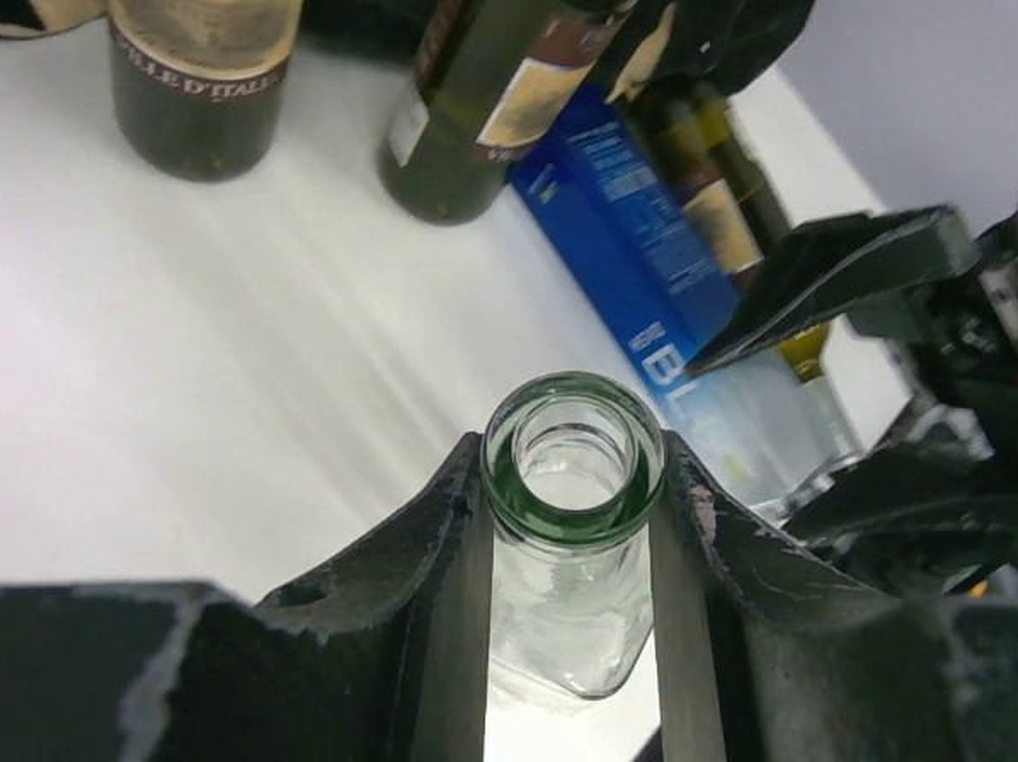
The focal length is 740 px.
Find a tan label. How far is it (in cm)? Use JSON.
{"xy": [205, 0], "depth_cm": 27.0}
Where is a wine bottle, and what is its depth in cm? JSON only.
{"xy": [535, 4], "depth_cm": 30.2}
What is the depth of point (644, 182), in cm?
44.6
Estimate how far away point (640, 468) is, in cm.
12.3
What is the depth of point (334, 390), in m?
0.368
